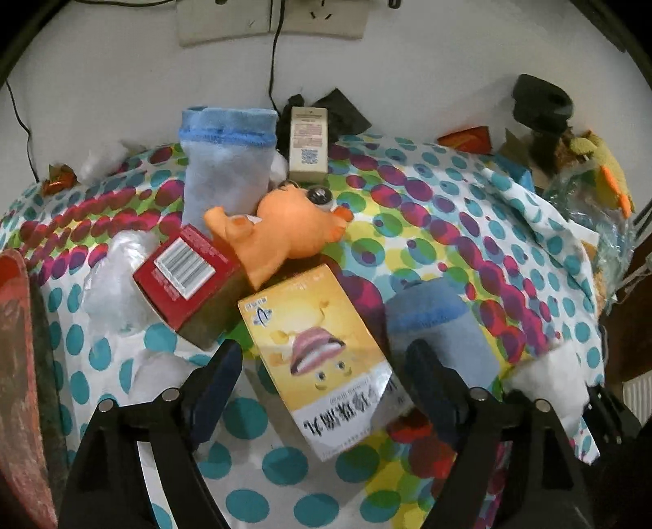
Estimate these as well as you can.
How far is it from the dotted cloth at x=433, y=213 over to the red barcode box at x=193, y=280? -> Somewhere around 195 mm.
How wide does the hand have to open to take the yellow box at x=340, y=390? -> Best guess: 48 mm.
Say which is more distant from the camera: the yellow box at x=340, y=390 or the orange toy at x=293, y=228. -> The orange toy lies farther out.
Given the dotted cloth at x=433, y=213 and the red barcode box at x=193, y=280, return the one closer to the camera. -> The nearer one is the red barcode box.
